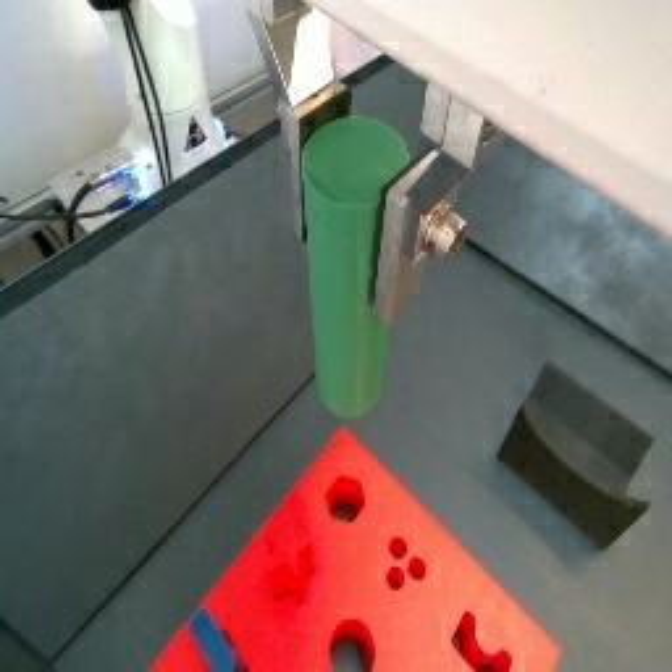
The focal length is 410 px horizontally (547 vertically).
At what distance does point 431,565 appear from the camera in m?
0.352

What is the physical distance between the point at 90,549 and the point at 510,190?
2.063 feet

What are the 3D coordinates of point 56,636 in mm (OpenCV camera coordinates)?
(-238, 196, 357)

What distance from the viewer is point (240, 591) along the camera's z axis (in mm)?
341

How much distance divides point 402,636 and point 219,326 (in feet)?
0.935

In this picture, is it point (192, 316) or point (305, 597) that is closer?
point (305, 597)

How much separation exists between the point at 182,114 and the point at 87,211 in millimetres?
202

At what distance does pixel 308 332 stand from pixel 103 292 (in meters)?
0.225

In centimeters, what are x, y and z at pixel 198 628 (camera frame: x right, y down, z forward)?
(-8.9, 15.0, 28.1)

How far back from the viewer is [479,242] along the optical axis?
63.2 cm

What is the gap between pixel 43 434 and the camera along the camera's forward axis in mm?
356

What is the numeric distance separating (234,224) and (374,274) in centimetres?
35.0

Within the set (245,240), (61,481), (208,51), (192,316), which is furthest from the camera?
(208,51)

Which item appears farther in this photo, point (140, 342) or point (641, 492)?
point (641, 492)

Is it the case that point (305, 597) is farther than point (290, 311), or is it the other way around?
point (290, 311)

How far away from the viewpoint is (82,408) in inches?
14.65

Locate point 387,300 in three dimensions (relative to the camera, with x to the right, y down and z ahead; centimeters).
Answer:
(1.9, -0.9, 13.0)

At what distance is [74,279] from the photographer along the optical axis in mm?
373

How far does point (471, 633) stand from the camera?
1.098 feet

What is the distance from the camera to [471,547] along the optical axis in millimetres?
410

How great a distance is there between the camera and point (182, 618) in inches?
14.78

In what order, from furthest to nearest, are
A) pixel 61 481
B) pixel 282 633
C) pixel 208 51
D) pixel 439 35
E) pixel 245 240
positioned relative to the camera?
pixel 208 51, pixel 245 240, pixel 61 481, pixel 282 633, pixel 439 35

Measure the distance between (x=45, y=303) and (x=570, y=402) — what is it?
546 millimetres
